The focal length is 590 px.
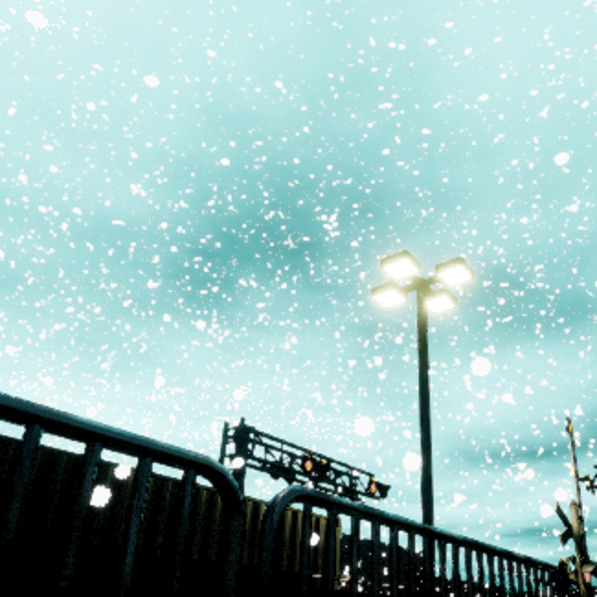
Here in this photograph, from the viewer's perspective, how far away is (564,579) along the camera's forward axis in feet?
37.7

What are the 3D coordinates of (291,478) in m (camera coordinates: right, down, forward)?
(-0.16, 6.90, 21.86)

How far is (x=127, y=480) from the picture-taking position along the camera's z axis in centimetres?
740

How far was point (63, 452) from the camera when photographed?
274 inches

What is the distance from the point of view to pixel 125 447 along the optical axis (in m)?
1.02

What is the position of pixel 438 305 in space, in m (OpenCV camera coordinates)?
(3.52, 0.26, 14.23)

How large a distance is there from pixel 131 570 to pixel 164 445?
21cm

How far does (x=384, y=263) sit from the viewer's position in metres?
13.0

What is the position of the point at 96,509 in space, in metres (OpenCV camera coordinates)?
(-2.24, 2.47, 7.00)

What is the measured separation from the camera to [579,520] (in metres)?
12.8

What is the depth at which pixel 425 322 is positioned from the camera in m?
13.0

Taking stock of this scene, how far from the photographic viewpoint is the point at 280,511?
1225 mm

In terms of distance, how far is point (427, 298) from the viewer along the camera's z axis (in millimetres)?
14099

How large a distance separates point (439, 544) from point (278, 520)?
76 cm
